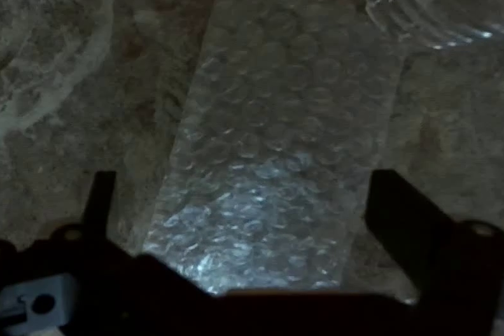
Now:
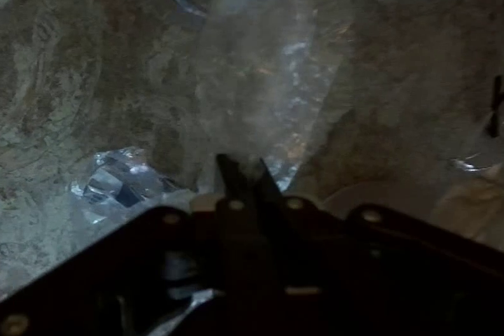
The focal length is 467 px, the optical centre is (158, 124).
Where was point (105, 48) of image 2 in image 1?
[293, 121]
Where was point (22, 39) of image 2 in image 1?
[137, 123]
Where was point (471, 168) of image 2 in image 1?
out of view
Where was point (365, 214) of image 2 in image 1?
on the gripper
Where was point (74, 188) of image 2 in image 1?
out of view
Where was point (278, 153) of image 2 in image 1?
moved
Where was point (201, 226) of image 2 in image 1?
on the gripper
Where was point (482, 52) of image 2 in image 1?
out of view
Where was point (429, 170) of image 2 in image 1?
out of view
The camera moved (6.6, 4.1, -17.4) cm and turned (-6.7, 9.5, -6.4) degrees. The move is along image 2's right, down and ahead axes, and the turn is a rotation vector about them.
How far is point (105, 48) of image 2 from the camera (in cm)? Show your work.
Match in image 1: (293, 121)
Lens distortion: small
With the camera's turn undone = (293, 121) rotated by (6.7, -9.5, 6.4) degrees = (215, 78)
Disparity in x = 215 - 105 = 110 px
Pixels from centre = 215 - 158 = 57 px
Depth = (focal length * move right - pixels from centre * move ahead) / disparity = (467 * 6.6 - 57 * (-17.4)) / 110 = (3082.2 - (-991.8)) / 110 = 4074 / 110 = 37.0 cm
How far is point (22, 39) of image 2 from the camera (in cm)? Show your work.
Match in image 1: (137, 123)
Lens distortion: small
With the camera's turn undone = (137, 123) rotated by (6.7, -9.5, 6.4) degrees = (61, 61)
Disparity in x = 61 - 22 = 39 px
Pixels from centre = 61 - 158 = -97 px
Depth = (focal length * move right - pixels from centre * move ahead) / disparity = (467 * 6.6 - (-97) * (-17.4)) / 39 = (3082.2 - 1687.8) / 39 = 1394.4 / 39 = 35.8 cm
